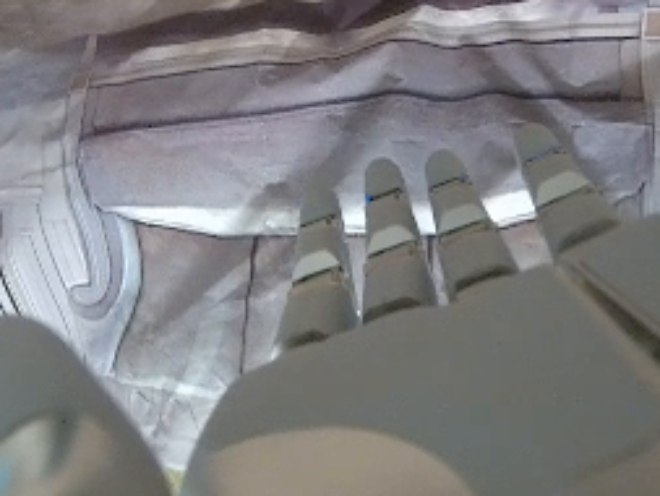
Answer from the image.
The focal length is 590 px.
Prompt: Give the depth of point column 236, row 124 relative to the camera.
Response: 56.8 cm

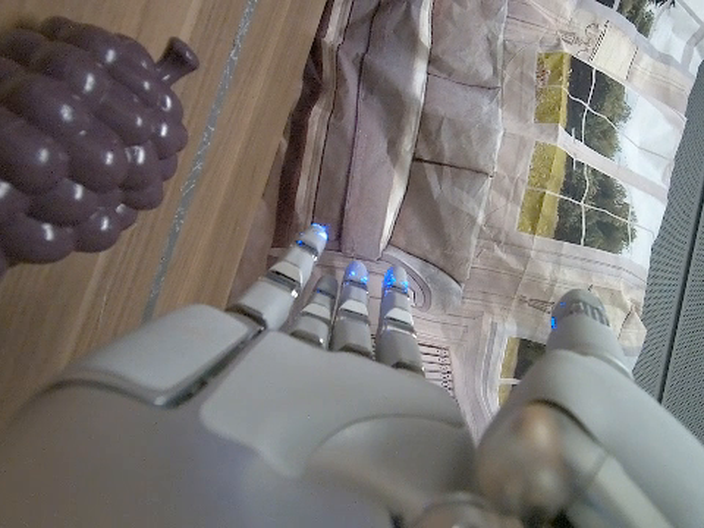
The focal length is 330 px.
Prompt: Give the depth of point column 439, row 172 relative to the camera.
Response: 58.0 cm

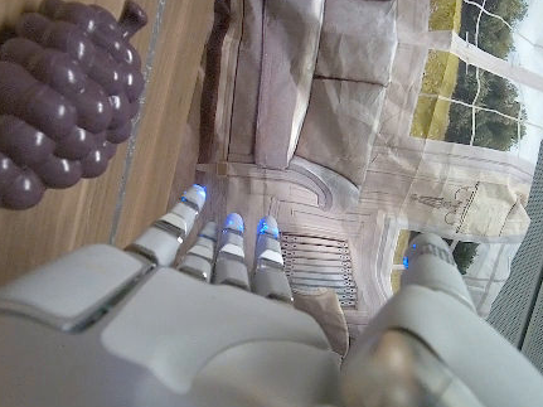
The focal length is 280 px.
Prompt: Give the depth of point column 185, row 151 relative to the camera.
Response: 56.9 cm

